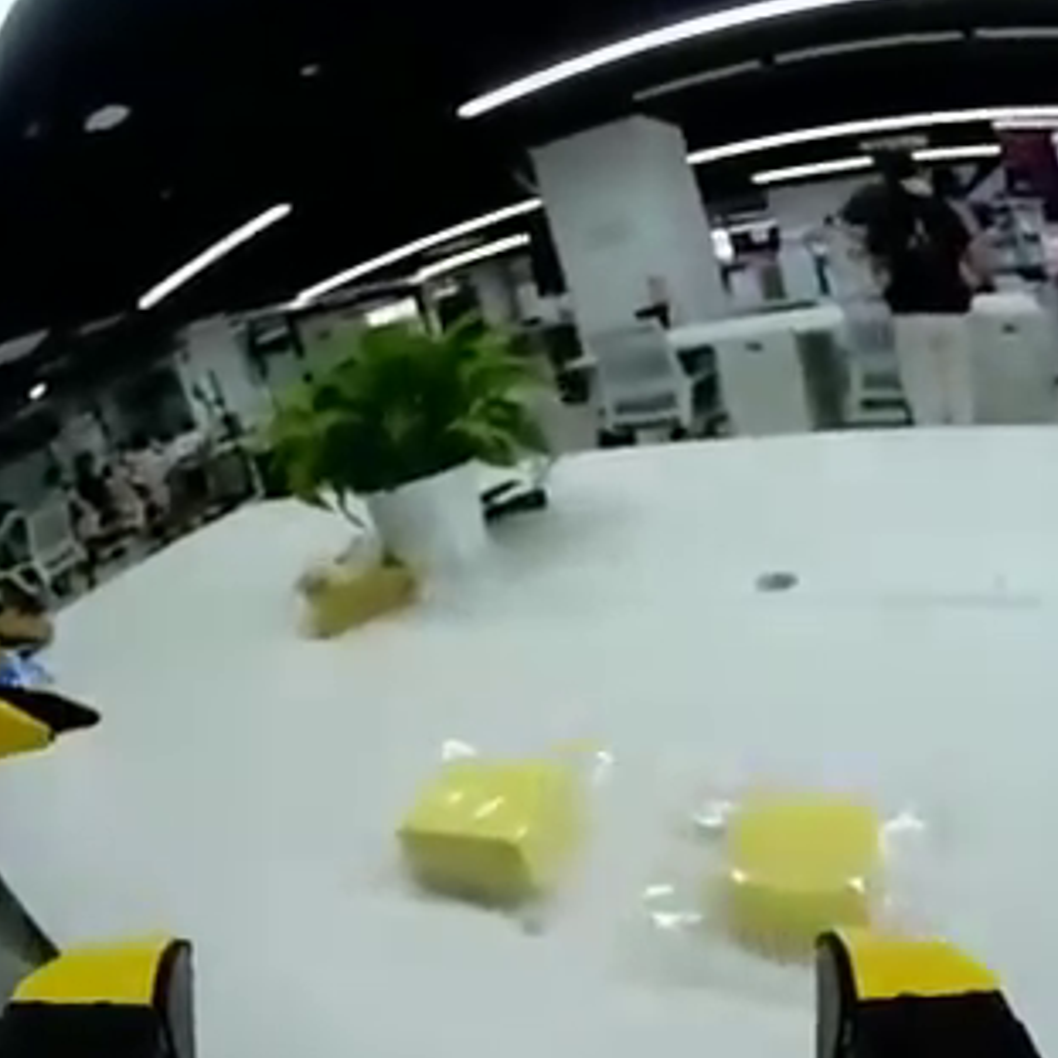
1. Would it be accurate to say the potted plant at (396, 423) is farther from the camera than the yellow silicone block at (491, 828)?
yes
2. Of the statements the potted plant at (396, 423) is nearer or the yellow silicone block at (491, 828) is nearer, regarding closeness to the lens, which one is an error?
the potted plant is nearer
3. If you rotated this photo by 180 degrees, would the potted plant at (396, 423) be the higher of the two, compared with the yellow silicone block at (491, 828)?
no
